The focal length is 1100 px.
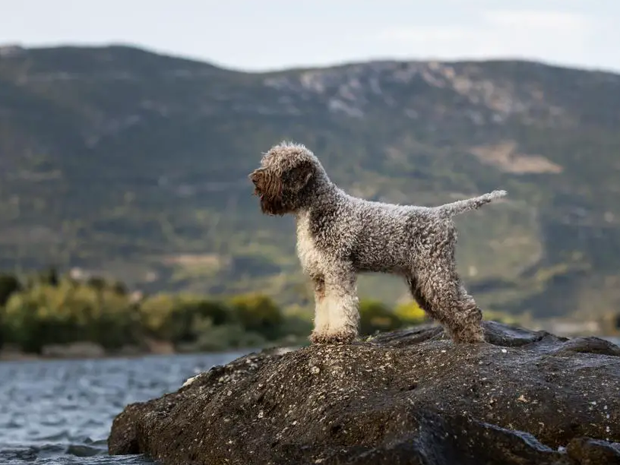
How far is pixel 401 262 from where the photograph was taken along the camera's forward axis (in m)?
13.7

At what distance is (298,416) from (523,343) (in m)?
4.17

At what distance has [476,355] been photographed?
1370 cm

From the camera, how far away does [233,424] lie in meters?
14.4

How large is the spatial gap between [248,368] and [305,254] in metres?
2.79

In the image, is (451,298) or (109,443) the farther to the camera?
(109,443)

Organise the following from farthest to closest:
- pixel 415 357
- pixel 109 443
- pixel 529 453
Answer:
pixel 109 443
pixel 415 357
pixel 529 453

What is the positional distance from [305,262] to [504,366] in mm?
2785

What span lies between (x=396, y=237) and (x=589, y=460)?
142 inches

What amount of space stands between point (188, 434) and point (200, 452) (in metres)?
0.55

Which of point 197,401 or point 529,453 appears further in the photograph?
point 197,401

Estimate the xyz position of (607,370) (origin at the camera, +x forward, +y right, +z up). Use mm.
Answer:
(13426, 3626, -1681)

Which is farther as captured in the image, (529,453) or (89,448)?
(89,448)

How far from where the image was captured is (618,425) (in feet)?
41.6

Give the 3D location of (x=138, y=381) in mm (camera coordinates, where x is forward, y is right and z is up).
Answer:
(59451, -9252, -8023)

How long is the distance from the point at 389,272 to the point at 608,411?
10.3 feet

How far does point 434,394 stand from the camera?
1301cm

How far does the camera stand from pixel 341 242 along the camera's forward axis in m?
13.7

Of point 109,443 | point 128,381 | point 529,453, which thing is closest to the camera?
point 529,453

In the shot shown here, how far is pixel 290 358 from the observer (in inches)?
580

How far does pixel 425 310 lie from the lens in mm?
14192

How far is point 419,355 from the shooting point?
14105 mm

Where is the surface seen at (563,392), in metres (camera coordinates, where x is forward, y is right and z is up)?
(13.09, 3.01, -1.90)
